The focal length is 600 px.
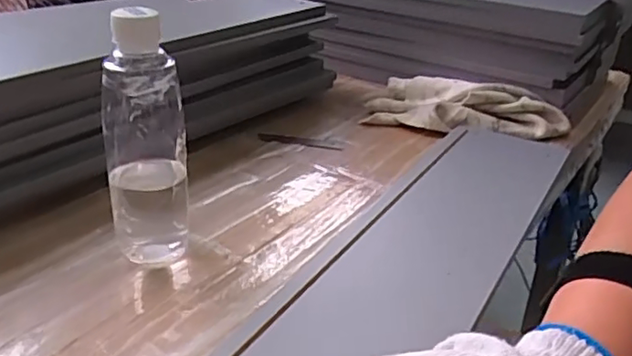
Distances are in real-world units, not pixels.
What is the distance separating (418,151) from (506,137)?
0.350 ft

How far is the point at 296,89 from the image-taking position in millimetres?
794

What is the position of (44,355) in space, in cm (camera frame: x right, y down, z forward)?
(-17.4, 11.4, 38.5)

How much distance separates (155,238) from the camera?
1.610 feet

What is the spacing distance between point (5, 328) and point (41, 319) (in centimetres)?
2.2

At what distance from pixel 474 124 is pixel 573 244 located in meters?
0.44

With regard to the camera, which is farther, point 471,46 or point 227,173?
point 471,46

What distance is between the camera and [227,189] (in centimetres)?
59.6

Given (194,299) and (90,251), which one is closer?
(194,299)

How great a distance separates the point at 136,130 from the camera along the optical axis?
1.580 feet

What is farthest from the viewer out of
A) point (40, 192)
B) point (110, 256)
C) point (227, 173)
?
point (227, 173)

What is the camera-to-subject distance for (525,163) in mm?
682

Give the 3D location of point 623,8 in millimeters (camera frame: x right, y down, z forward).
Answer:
(410, -226, 800)

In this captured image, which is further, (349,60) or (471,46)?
(349,60)

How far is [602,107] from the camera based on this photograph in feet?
3.00

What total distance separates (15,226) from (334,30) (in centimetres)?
57.2

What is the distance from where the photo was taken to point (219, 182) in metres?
0.61

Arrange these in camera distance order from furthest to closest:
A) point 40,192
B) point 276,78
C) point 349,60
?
point 349,60, point 276,78, point 40,192

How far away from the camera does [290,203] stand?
1.871ft

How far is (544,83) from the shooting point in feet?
2.52

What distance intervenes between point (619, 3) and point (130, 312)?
0.72 m

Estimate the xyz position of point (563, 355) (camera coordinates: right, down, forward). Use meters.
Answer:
(0.110, 0.079, 0.266)

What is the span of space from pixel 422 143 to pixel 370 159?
78 millimetres
